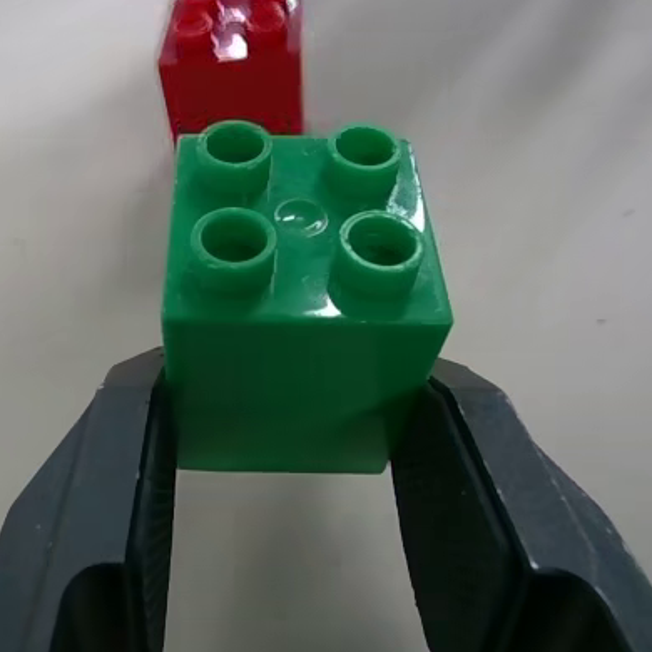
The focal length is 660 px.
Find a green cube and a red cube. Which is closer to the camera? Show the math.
Green cube: pixel (310, 318), depth: about 7.1 cm
Red cube: pixel (231, 42), depth: about 15.5 cm
Depths: 7.1 < 15.5
Answer: green cube
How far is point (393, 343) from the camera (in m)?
0.07
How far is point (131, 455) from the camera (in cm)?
6.7
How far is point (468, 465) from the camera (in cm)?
6.7
